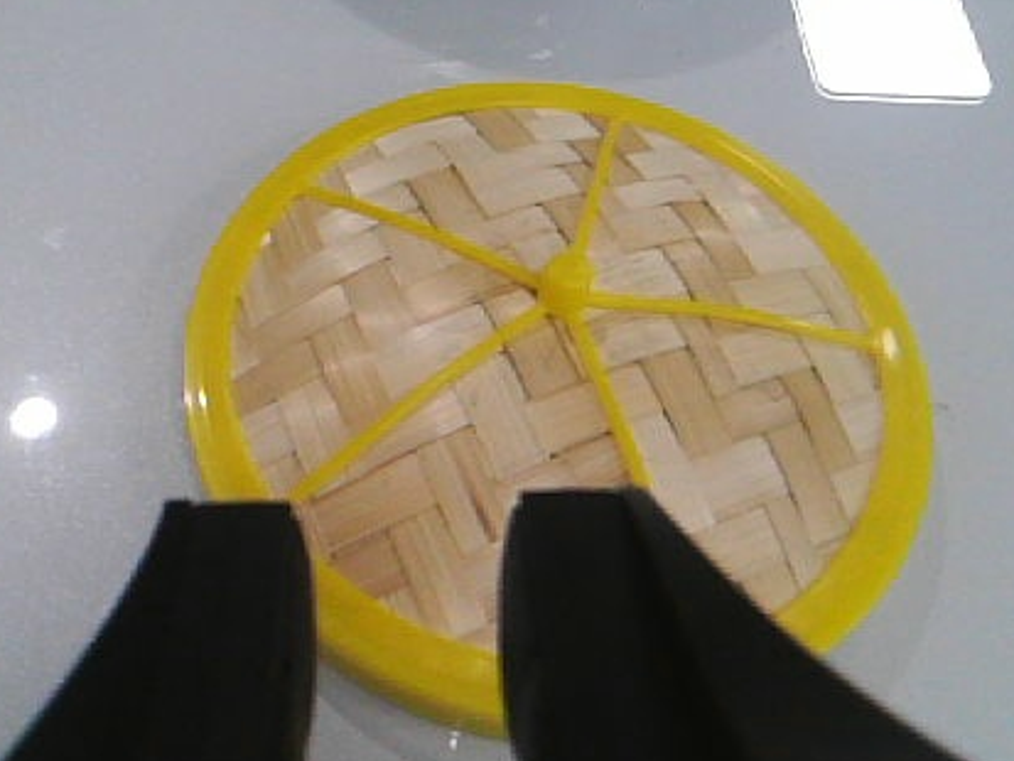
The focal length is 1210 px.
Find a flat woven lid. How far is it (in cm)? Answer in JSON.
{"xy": [558, 386], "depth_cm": 33.1}
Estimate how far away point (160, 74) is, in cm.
45.1
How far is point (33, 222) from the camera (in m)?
0.406
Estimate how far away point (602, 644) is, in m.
0.093
